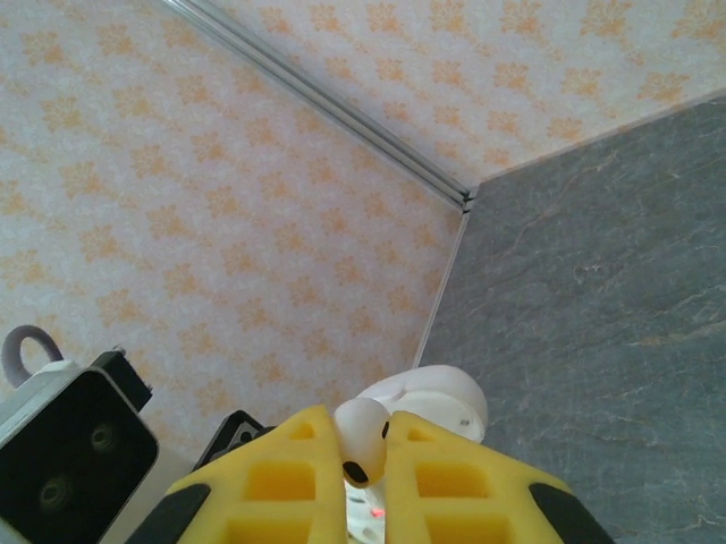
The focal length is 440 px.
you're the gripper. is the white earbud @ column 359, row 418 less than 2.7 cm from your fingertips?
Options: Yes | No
Yes
